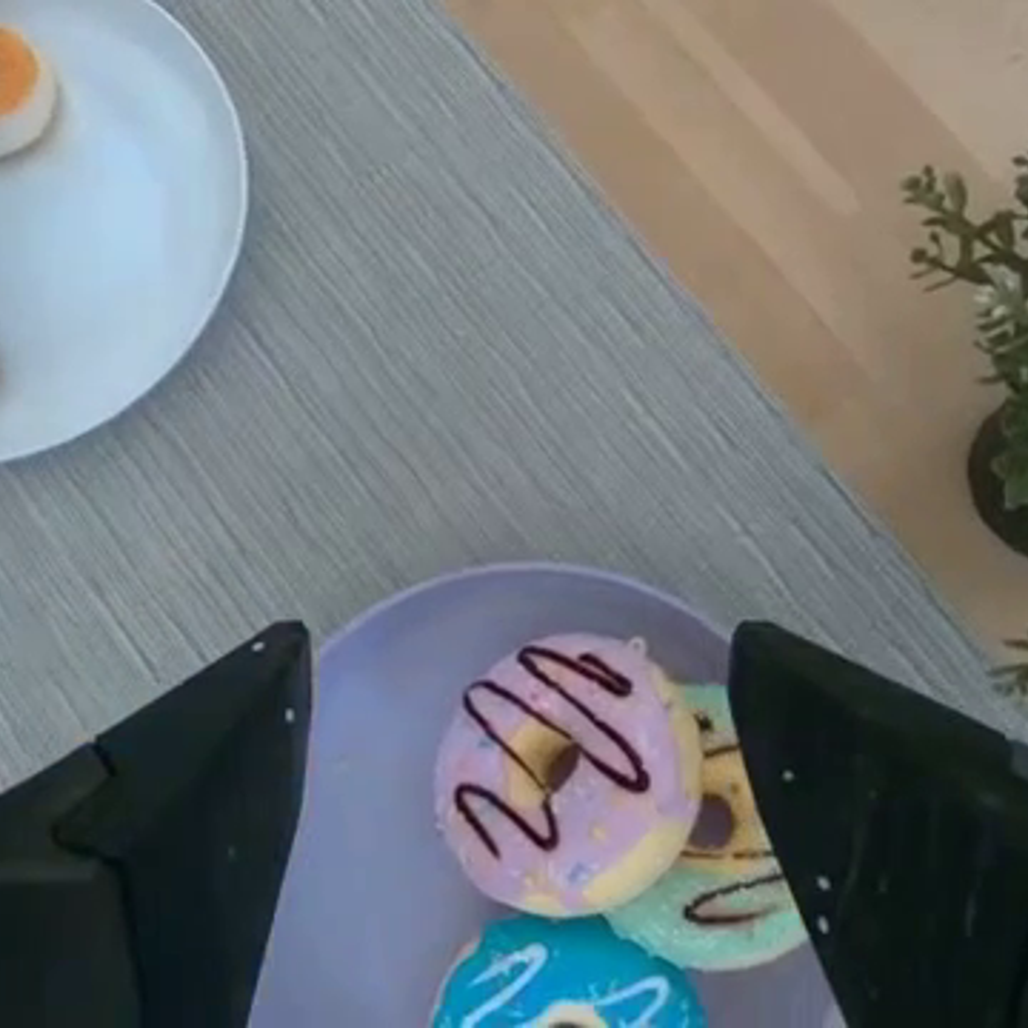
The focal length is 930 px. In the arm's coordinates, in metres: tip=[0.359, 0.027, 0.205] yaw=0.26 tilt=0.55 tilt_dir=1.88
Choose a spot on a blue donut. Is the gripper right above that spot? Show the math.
Blue donut: at (552, 986)
Going straight down, the gripper lands at: (508, 693)
Error right in the picture ≈ 0.014 m
Error up in the picture ≈ -0.085 m
Picture right, in the arm's axes = (cos(yaw), sin(yaw)) = (cos(0.26), sin(0.26)) = (0.966, 0.257)
Picture up, in the arm's axes = (-sin(yaw), cos(yaw)) = (-0.257, 0.966)
Move = error right × picture right + error up × picture up = 0.014 × (0.966, 0.257) + (-0.085) × (-0.257, 0.966) = (0.035, -0.079) m
Goal = tip + move = (0.359, 0.027) + (0.035, -0.079) = (0.394, -0.052) m
Distance to move = √(0.035² + (-0.079)²) = 0.086 m
Lined up (within 0.02 m)? 0.086 ≥ 0.02, so no
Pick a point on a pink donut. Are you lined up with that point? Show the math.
Pink donut: at (569, 766)
Going straight down, the gripper lands at: (508, 693)
Error right in the picture ≈ 0.017 m
Error up in the picture ≈ -0.020 m
Picture right, in the arm's axes = (cos(yaw), sin(yaw)) = (cos(0.26), sin(0.26)) = (0.966, 0.257)
Picture up, in the arm's axes = (-sin(yaw), cos(yaw)) = (-0.257, 0.966)
Move = error right × picture right + error up × picture up = 0.017 × (0.966, 0.257) + (-0.020) × (-0.257, 0.966) = (0.022, -0.015) m
Goal = tip + move = (0.359, 0.027) + (0.022, -0.015) = (0.381, 0.012) m
Distance to move = √(0.022² + (-0.015)²) = 0.027 m
Lined up (within 0.02 m)? 0.027 ≥ 0.02, so no
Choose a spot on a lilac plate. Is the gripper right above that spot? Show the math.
Lilac plate: at (358, 715)
Going straight down, the gripper lands at: (508, 693)
Error right in the picture ≈ -0.049 m
Error up in the picture ≈ -0.007 m
Picture right, in the arm's axes = (cos(yaw), sin(yaw)) = (cos(0.26), sin(0.26)) = (0.966, 0.257)
Picture up, in the arm's axes = (-sin(yaw), cos(yaw)) = (-0.257, 0.966)
Move = error right × picture right + error up × picture up = -0.049 × (0.966, 0.257) + (-0.007) × (-0.257, 0.966) = (-0.046, -0.019) m
Goal = tip + move = (0.359, 0.027) + (-0.046, -0.019) = (0.313, 0.008) m
Distance to move = √((-0.046)² + (-0.019)²) = 0.050 m
Lined up (within 0.02 m)? 0.050 ≥ 0.02, so no
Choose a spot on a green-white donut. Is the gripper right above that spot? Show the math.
Green-white donut: at (709, 872)
Going straight down, the gripper lands at: (508, 693)
Error right in the picture ≈ 0.056 m
Error up in the picture ≈ -0.049 m
Picture right, in the arm's axes = (cos(yaw), sin(yaw)) = (cos(0.26), sin(0.26)) = (0.966, 0.257)
Picture up, in the arm's axes = (-sin(yaw), cos(yaw)) = (-0.257, 0.966)
Move = error right × picture right + error up × picture up = 0.056 × (0.966, 0.257) + (-0.049) × (-0.257, 0.966) = (0.067, -0.033) m
Goal = tip + move = (0.359, 0.027) + (0.067, -0.033) = (0.426, -0.006) m
Distance to move = √(0.067² + (-0.033)²) = 0.075 m
Lined up (within 0.02 m)? 0.075 ≥ 0.02, so no
